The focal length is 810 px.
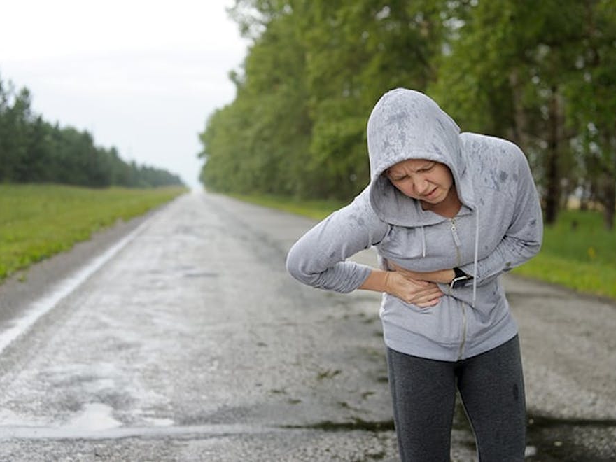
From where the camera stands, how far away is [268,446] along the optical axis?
4270 mm

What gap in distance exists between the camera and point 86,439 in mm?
4293

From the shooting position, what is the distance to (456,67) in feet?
62.4

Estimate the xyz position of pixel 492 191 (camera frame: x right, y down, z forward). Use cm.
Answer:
(55, -12, 240)

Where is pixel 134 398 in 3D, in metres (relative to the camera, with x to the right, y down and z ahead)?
(-1.10, 1.06, 5.16)

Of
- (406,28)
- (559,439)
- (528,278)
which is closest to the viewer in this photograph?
(559,439)

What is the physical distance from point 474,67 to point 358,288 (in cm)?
1618

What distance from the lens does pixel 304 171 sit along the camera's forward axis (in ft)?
160

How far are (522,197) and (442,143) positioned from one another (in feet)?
1.29

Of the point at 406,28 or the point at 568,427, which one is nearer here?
the point at 568,427

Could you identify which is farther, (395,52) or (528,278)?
(395,52)

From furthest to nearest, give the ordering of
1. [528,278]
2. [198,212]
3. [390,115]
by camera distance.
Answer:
[198,212]
[528,278]
[390,115]

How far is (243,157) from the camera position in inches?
2407

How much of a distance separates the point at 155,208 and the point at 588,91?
30315 mm

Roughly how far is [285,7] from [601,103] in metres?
31.5

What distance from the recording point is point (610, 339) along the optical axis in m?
7.25

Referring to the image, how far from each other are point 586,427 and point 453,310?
8.38 ft

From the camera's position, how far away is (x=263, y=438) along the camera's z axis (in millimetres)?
4396

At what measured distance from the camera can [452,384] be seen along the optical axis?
8.35 ft

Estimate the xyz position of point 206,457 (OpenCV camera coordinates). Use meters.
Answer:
(-0.51, 1.14, 4.08)

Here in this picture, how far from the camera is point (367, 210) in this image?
2392 mm

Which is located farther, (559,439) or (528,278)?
(528,278)

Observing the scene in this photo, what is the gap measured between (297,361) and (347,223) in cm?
406
